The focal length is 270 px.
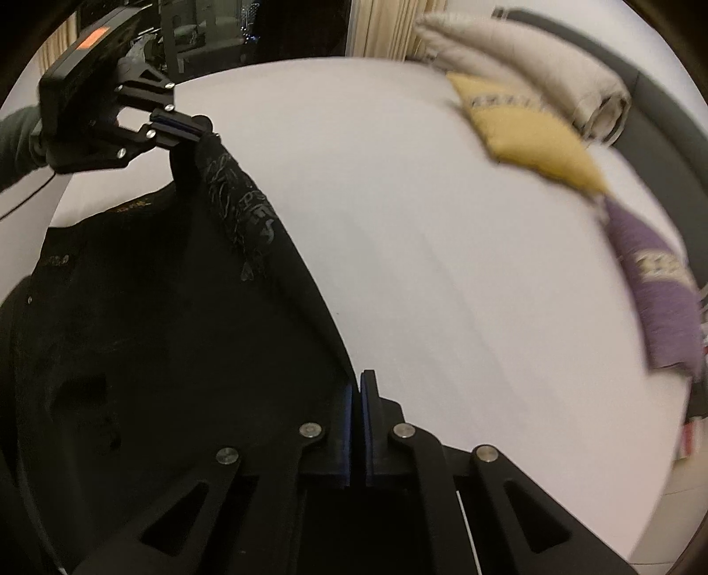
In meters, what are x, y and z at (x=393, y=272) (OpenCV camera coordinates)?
(0.044, -0.035, 0.278)

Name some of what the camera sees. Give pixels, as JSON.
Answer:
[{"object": "pants", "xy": [155, 331]}]

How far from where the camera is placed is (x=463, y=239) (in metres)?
0.316

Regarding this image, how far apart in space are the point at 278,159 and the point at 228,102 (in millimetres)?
373

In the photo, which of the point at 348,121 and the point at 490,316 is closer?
the point at 490,316

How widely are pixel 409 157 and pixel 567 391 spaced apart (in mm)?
411

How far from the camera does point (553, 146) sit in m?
0.420

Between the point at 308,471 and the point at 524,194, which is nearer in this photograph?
the point at 308,471

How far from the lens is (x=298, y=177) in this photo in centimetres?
34.0

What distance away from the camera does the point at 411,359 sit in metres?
0.236

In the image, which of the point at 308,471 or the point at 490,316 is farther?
the point at 490,316

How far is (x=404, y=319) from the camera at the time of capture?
9.99 inches

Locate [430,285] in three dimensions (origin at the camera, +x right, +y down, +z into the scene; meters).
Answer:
(0.083, -0.022, 0.276)

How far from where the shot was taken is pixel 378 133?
0.429 meters

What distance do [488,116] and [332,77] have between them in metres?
0.493

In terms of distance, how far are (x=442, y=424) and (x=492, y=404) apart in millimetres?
57

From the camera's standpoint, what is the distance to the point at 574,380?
0.781ft

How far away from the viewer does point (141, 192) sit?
310 millimetres
